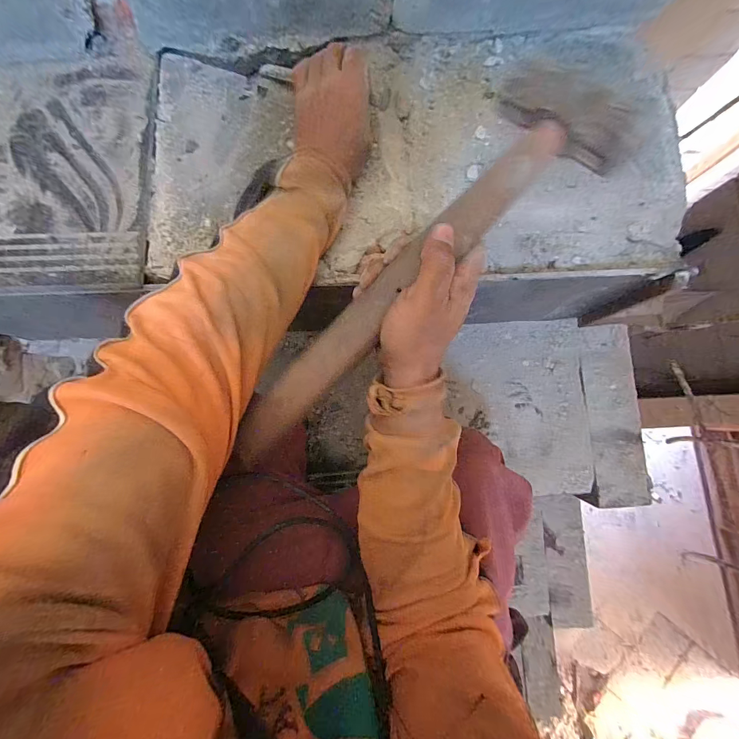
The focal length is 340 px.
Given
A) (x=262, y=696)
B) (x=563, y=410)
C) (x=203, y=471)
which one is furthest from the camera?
(x=563, y=410)

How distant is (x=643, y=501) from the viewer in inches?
19.44

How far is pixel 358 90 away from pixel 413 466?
333 millimetres

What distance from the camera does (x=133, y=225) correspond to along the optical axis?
35.8 cm

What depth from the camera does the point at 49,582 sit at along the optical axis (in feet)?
0.437

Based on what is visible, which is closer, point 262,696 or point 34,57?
point 262,696

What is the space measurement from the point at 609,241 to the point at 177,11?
507mm

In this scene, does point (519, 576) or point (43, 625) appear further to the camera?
point (519, 576)

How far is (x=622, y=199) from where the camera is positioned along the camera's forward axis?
36.4 cm

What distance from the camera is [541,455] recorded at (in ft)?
1.680

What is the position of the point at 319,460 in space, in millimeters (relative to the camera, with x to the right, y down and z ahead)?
(-76, 138, 517)

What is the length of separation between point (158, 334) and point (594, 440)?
0.566 metres

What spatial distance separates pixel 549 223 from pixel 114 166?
0.470 meters

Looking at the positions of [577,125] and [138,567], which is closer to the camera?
[138,567]

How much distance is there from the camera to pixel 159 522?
17.5cm

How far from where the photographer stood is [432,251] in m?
0.231

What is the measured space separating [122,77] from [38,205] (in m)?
0.172

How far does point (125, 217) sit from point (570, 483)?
664 millimetres

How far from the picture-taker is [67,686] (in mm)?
127

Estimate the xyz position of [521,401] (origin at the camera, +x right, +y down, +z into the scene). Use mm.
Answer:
(237, 50, 528)

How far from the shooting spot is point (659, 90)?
38.2 centimetres

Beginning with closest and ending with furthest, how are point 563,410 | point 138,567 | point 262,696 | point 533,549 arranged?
point 138,567, point 262,696, point 563,410, point 533,549

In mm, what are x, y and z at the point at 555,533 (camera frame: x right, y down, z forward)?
(361, 318, 660)
